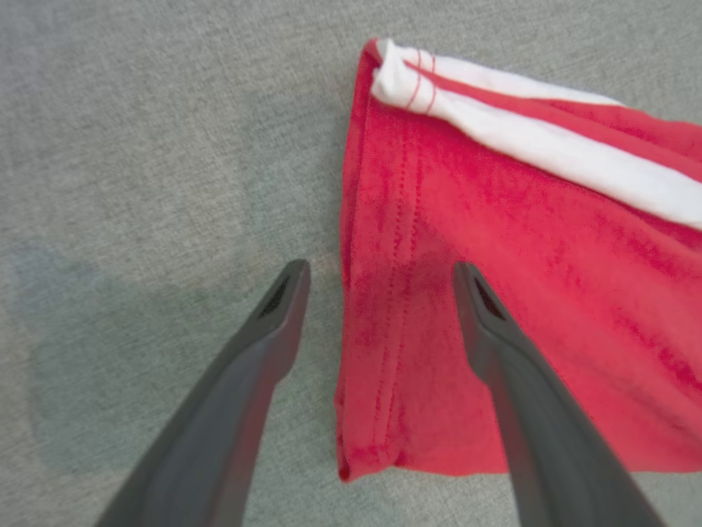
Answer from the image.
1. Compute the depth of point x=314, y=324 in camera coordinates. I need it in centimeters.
Close to 13 centimeters.
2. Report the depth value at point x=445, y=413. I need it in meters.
0.13 meters or so.
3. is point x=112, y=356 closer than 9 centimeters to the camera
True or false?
false
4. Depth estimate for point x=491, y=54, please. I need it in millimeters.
Roughly 135 millimeters from the viewpoint.
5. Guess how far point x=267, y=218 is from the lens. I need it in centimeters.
That's 12 centimeters.
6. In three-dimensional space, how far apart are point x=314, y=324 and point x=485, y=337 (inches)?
Best guess: 3 inches.
